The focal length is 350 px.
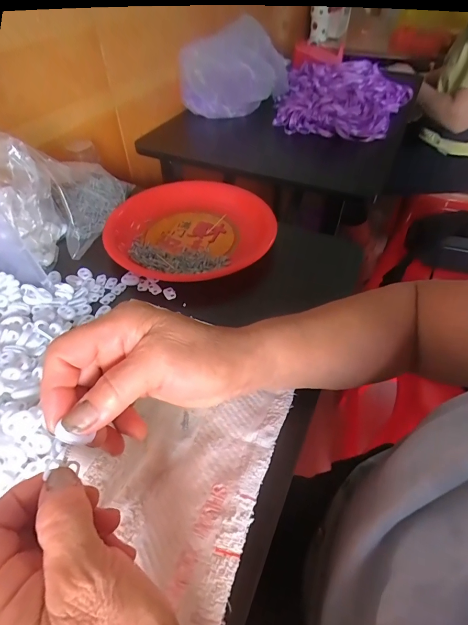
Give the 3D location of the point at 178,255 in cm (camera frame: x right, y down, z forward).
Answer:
(-7.4, -7.6, 46.6)

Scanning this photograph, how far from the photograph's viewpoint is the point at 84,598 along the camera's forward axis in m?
0.141

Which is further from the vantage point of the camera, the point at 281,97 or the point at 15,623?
the point at 281,97

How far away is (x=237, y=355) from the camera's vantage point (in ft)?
0.738

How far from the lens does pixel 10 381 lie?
1.003 feet

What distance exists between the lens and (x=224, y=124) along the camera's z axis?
785 mm

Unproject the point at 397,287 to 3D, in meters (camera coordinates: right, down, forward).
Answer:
(0.163, -0.025, 0.348)

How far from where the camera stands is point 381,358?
1.015 feet

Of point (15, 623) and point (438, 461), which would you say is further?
point (438, 461)

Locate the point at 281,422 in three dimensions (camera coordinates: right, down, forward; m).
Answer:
(0.041, 0.096, 0.305)

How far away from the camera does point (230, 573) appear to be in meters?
0.231

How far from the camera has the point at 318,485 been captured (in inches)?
19.32

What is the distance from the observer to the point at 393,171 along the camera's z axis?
3.252 feet

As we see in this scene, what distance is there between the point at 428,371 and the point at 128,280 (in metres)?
0.347

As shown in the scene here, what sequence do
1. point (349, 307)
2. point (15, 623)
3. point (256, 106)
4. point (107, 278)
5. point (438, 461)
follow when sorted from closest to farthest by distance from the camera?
point (15, 623) < point (438, 461) < point (349, 307) < point (107, 278) < point (256, 106)

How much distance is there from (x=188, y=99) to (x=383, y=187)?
2.056 ft

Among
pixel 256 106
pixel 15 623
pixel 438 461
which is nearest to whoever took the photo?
pixel 15 623

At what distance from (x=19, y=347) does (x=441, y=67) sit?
1.839 metres

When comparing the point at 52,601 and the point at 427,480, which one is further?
the point at 427,480

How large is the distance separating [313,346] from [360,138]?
635 millimetres

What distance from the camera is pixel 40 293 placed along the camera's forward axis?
15.19 inches

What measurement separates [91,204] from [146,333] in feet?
1.272

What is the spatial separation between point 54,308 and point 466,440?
397 mm
